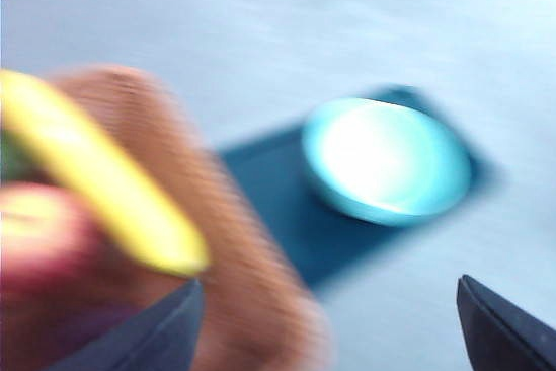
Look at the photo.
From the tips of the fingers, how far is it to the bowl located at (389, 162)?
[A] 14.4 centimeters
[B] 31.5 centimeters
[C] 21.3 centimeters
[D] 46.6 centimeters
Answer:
B
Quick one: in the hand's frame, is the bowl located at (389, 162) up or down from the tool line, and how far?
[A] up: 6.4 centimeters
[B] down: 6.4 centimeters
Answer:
B
